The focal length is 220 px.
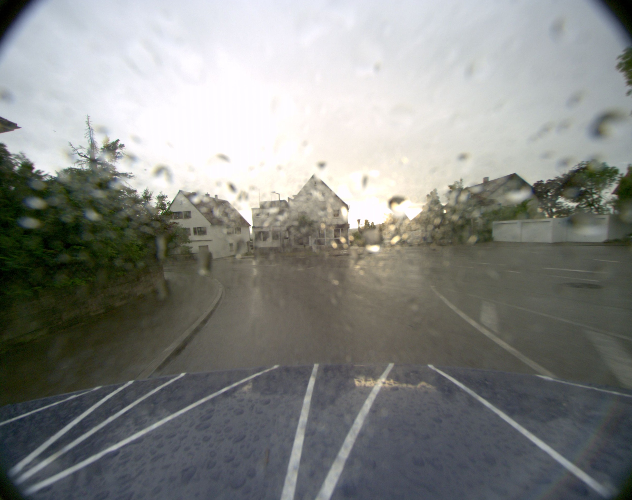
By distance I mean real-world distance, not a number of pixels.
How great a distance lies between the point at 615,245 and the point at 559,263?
16.5m

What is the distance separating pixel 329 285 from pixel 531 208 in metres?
43.3

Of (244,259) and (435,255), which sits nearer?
(435,255)

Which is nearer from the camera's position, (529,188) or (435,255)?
(435,255)

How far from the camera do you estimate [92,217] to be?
6183mm

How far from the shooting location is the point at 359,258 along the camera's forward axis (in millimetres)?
18944

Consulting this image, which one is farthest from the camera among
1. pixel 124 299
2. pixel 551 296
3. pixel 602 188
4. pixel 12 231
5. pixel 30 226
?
pixel 602 188

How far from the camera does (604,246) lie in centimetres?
2068

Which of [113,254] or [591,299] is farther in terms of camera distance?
[113,254]

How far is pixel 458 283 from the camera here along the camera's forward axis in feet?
24.7

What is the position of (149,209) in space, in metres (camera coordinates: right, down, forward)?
(-10.04, -2.59, 13.32)

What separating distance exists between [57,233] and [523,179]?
4882 centimetres

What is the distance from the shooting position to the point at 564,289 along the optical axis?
5919 mm

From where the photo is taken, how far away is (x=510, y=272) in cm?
882

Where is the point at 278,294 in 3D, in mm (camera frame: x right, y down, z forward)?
(-1419, 1545, 8112)

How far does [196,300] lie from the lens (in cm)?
784

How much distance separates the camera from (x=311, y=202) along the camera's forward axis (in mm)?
34119

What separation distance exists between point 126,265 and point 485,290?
1153cm

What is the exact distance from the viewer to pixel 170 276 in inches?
709

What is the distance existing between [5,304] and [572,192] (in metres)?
49.2

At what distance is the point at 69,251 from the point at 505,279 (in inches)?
501

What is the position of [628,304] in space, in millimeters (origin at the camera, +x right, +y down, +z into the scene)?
(6348, 1065, 4526)

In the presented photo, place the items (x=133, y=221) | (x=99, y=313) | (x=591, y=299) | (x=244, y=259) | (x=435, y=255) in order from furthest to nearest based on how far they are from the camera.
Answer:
(x=244, y=259), (x=435, y=255), (x=133, y=221), (x=99, y=313), (x=591, y=299)
